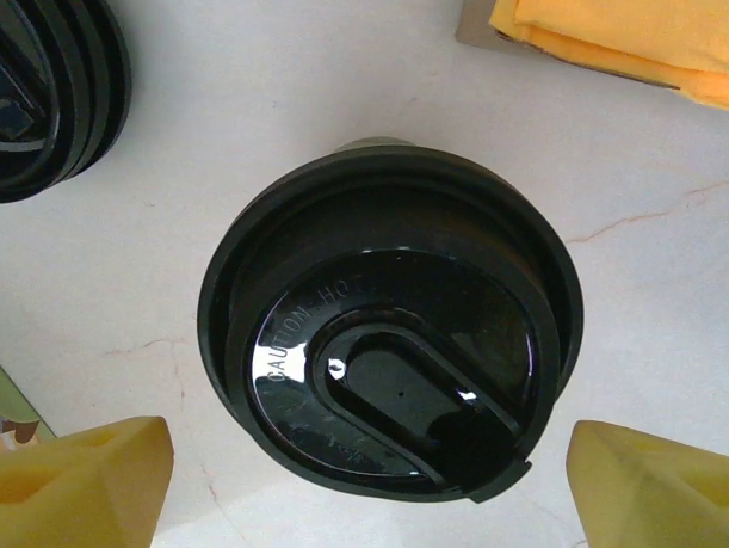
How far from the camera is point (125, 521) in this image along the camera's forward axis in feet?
0.257

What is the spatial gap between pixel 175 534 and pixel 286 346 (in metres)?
0.282

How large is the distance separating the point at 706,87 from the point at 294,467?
0.565 feet

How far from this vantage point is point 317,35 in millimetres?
179

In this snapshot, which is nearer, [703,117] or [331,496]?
[703,117]

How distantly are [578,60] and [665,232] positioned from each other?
0.117m

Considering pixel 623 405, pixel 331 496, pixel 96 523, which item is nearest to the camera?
pixel 96 523

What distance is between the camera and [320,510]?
0.293 metres

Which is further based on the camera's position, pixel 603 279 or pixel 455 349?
pixel 603 279

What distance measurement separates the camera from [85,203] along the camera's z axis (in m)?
0.208

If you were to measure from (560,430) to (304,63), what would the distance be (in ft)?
0.762

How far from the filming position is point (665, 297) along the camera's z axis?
0.228 m

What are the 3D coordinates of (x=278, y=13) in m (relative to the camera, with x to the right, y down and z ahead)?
(-0.032, -0.098, 0.176)

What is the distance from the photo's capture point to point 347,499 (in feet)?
0.948

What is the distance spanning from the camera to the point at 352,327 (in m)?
0.089

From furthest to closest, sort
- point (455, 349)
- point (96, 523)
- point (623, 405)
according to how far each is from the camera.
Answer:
1. point (623, 405)
2. point (455, 349)
3. point (96, 523)

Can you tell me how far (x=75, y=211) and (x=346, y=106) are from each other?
0.429ft

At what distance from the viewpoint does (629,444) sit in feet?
0.258

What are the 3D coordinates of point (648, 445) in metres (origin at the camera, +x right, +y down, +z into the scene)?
(0.049, 0.029, 0.079)

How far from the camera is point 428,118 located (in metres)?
0.192

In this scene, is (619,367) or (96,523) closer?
(96,523)

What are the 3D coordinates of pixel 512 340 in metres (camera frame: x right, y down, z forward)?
(0.029, 0.013, 0.092)

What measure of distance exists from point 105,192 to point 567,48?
189 millimetres
